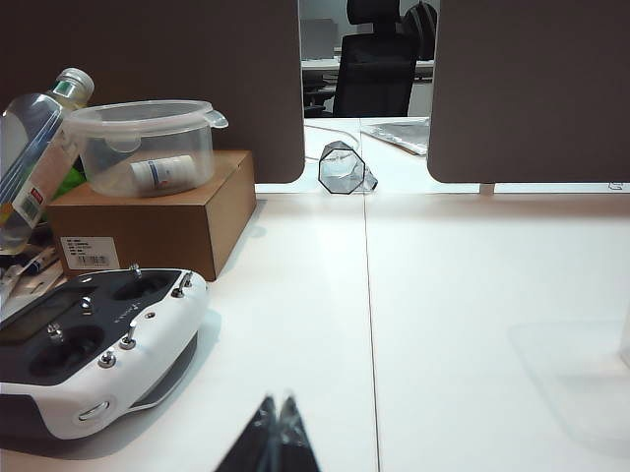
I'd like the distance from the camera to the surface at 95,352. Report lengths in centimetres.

30

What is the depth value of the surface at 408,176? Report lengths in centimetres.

84

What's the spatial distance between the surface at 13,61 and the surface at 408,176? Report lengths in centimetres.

65

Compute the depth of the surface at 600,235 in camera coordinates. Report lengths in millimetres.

587

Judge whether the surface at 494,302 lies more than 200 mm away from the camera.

yes

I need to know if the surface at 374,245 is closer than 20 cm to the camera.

no

